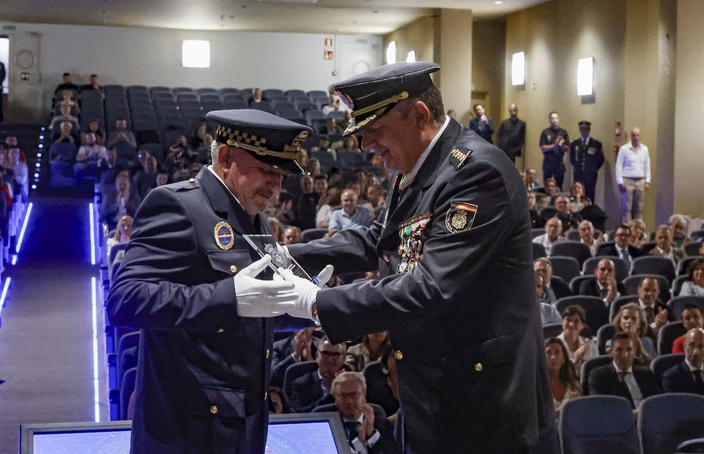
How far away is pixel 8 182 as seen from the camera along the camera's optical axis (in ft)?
31.4

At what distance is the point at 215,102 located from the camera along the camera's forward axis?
1612 centimetres

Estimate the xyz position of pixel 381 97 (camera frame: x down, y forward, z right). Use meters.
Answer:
(-0.31, 1.97, 0.07)

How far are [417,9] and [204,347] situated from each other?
44.5 ft

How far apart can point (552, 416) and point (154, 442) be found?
98cm

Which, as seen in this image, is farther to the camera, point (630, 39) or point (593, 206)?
point (630, 39)

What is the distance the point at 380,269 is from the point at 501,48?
15.1 m

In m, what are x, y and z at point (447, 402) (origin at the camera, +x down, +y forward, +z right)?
(0.41, 1.93, 0.22)

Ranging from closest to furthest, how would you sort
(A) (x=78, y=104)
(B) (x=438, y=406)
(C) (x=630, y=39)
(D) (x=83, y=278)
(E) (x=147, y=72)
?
1. (B) (x=438, y=406)
2. (D) (x=83, y=278)
3. (C) (x=630, y=39)
4. (A) (x=78, y=104)
5. (E) (x=147, y=72)

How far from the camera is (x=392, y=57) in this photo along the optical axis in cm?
1883

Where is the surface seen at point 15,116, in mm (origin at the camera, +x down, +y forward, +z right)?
(-2358, 17766, -7200)

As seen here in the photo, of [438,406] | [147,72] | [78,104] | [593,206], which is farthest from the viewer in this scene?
[147,72]

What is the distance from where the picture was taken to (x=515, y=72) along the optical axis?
616 inches

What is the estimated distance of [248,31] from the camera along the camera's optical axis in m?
19.5

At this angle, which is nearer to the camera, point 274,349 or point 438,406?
point 438,406

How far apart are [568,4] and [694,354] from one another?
926 centimetres

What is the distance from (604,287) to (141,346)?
556cm

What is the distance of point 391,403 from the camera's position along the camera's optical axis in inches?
191

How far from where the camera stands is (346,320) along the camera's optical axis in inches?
75.8

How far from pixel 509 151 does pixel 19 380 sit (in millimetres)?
9946

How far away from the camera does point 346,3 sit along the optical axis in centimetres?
1448

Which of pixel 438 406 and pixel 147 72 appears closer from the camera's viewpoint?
pixel 438 406

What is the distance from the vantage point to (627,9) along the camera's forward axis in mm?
11922
